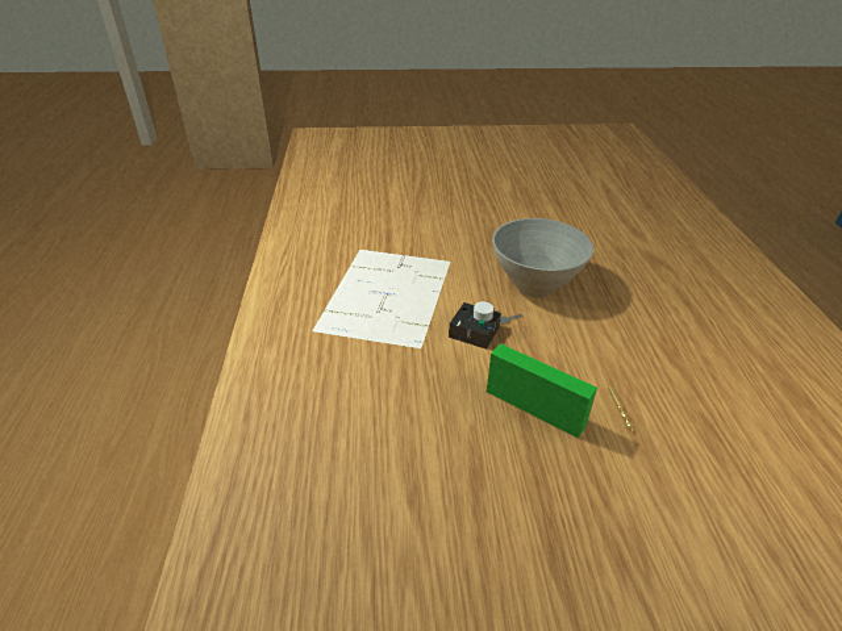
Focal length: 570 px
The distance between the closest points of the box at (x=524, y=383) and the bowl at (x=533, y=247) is 0.205 metres.
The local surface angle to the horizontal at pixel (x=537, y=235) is 64°.
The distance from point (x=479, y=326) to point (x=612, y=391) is 0.252 metres.
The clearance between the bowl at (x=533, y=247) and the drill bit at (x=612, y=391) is 0.228 metres.
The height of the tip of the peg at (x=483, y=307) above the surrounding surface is 0.019 metres.
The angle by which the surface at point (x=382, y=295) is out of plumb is 90°.
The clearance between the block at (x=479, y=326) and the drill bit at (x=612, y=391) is 0.219 metres.
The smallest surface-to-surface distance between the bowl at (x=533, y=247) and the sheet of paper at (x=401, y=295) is 0.125 metres.
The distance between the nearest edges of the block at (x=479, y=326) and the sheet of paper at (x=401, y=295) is 0.043 metres.
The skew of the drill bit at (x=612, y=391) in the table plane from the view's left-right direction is 84°.
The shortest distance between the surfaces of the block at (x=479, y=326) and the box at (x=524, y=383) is 0.083 metres.
